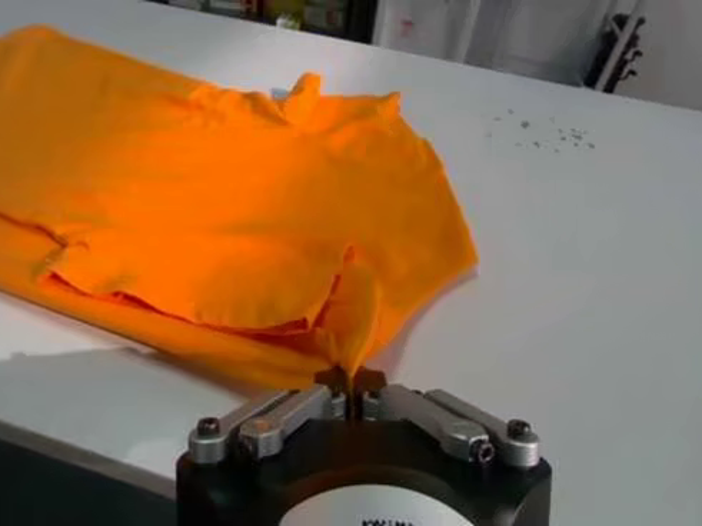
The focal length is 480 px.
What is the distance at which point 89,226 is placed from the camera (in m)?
0.30

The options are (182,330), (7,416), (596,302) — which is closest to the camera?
(7,416)

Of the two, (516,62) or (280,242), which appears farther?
(516,62)

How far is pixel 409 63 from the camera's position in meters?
0.62

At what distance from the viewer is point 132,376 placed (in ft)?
0.79

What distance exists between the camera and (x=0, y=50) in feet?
1.59

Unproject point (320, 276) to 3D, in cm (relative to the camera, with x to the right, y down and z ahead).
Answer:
(-1.9, 0.9, 29.7)

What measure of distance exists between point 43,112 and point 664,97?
204.3cm

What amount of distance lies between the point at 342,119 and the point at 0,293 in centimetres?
31.4

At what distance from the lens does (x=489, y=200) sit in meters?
0.41

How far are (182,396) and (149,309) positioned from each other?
66mm

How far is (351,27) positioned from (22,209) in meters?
1.67

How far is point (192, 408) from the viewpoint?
23.4 cm

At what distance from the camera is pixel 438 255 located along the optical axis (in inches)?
13.09

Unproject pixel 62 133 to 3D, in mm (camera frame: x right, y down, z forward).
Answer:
(-242, -108, 383)

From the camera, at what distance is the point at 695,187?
0.48m

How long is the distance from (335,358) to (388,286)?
64 mm

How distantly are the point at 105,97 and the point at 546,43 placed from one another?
1726 millimetres

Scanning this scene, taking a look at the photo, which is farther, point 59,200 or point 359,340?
point 59,200

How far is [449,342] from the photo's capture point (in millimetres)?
290

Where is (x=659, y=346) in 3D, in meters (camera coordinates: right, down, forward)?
(0.198, 0.054, 0.313)

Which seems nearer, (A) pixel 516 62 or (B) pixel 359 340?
(B) pixel 359 340

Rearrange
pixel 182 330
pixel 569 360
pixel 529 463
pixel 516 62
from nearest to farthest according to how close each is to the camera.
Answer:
pixel 529 463, pixel 182 330, pixel 569 360, pixel 516 62
